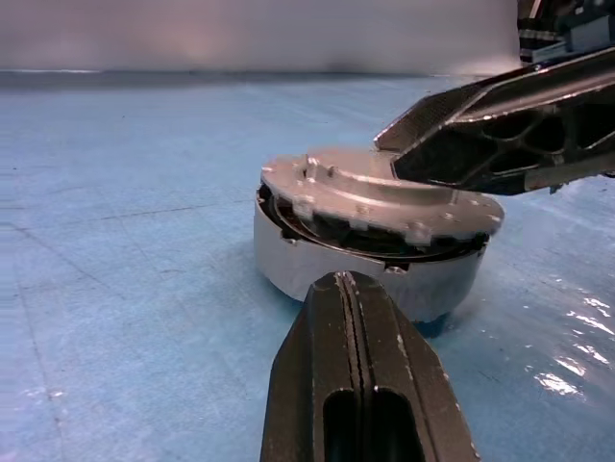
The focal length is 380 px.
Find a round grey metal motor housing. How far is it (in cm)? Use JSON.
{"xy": [419, 241], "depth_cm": 10.8}
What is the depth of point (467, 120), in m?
0.09
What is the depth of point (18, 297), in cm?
13.1
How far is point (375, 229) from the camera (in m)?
0.11
